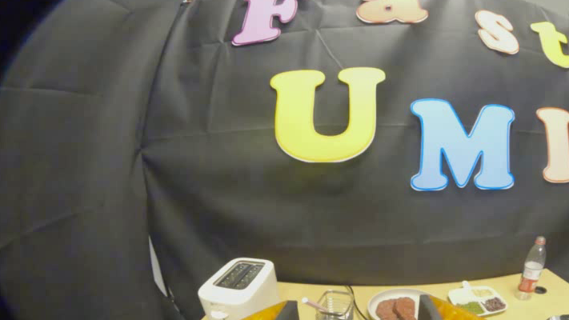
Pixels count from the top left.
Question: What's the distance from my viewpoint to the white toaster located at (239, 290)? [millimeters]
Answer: The depth is 528 mm.

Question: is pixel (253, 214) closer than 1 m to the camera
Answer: Yes

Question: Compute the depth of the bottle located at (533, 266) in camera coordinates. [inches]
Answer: Close to 16.0 in.

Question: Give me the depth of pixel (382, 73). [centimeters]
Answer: Close to 73.5 cm.

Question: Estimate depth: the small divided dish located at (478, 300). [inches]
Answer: Somewhere near 19.0 in.

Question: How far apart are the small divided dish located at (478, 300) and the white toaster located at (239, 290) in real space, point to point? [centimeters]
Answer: ~69.7 cm

